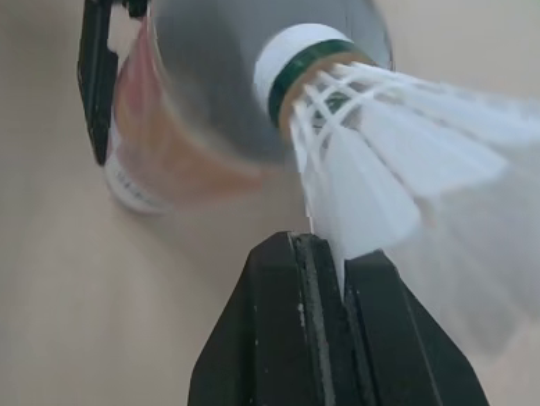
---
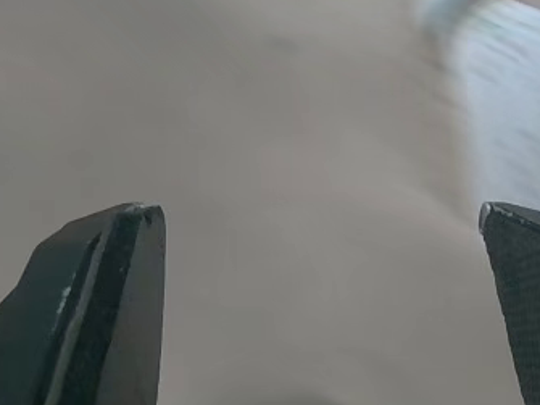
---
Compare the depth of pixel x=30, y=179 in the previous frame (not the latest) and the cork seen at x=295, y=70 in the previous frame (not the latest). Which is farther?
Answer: pixel x=30, y=179 in the previous frame (not the latest)
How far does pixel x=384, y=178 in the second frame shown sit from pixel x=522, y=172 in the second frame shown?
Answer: 3.7 cm
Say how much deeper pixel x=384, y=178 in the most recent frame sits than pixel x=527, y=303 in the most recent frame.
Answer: 7.5 cm
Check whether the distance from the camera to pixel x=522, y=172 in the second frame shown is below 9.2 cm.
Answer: no
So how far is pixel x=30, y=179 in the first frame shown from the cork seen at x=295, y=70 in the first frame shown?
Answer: 17.1 cm
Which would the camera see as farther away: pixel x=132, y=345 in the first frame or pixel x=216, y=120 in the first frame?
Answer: pixel x=132, y=345 in the first frame
